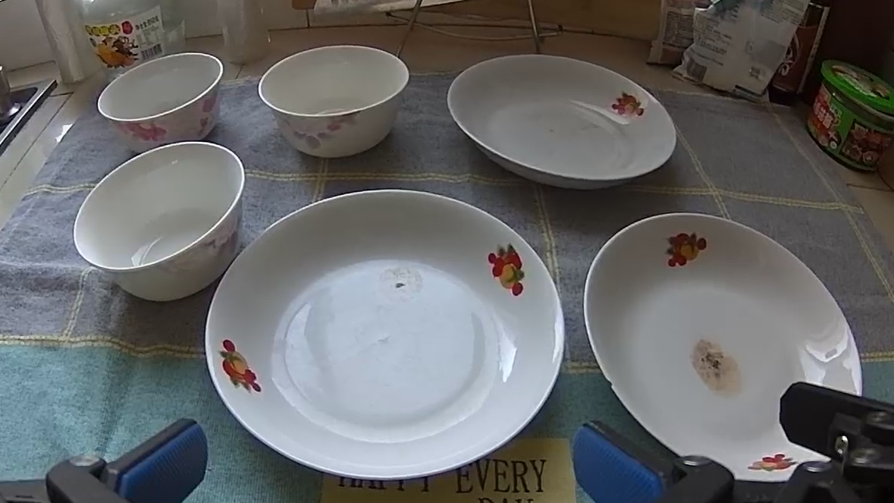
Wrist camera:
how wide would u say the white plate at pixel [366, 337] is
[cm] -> 17.4 centimetres
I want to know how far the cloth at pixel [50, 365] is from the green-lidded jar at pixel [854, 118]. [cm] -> 67.1 centimetres
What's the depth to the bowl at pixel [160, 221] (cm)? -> 33.9 centimetres
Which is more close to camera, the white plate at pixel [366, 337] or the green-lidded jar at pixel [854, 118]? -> The white plate
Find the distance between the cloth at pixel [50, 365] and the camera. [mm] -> 289 millimetres
